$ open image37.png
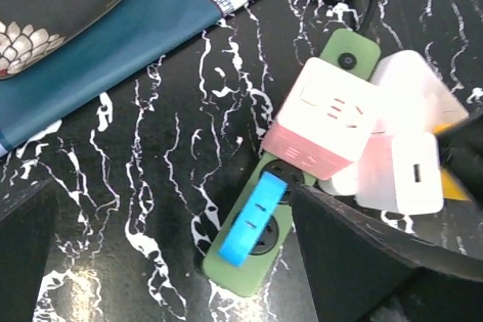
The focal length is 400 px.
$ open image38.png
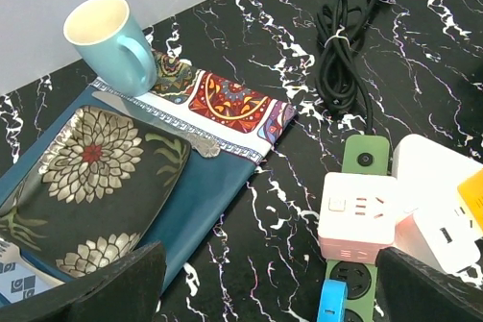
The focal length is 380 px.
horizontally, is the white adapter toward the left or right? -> right
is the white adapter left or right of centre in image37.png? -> right
